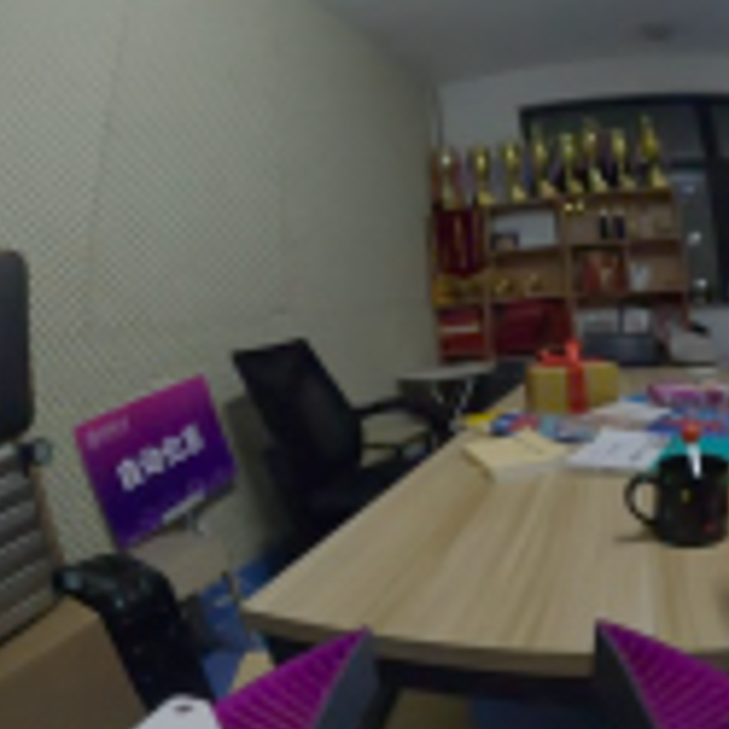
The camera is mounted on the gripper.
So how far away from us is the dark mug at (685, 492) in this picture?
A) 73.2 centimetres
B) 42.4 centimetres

B

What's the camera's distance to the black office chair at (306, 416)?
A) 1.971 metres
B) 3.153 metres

A

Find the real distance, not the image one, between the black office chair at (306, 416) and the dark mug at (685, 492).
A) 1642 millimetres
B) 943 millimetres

A

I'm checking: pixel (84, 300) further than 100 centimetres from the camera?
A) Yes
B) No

A

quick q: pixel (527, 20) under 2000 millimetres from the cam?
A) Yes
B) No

B

